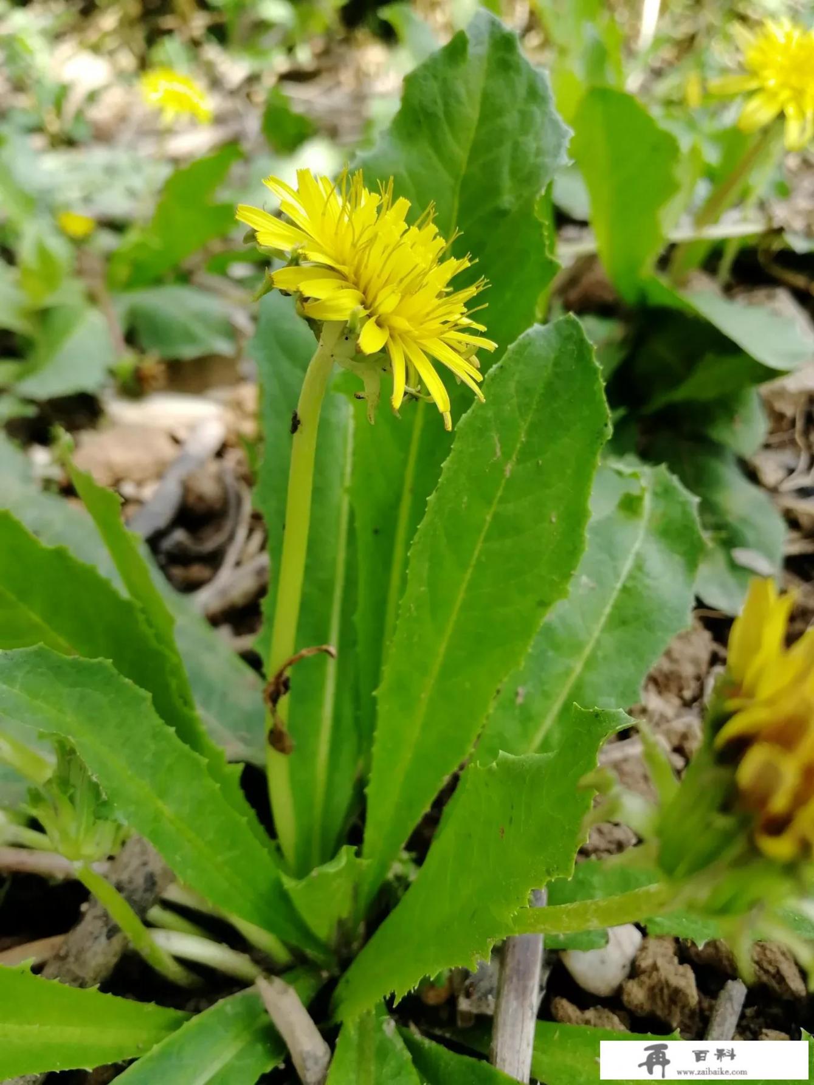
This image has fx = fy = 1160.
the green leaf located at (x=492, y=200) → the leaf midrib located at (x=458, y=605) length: 59 millimetres
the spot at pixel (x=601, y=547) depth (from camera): 178 millimetres
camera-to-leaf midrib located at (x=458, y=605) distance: 155 millimetres
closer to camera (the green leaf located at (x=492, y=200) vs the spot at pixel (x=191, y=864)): the spot at pixel (x=191, y=864)
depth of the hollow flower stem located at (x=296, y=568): 142 millimetres
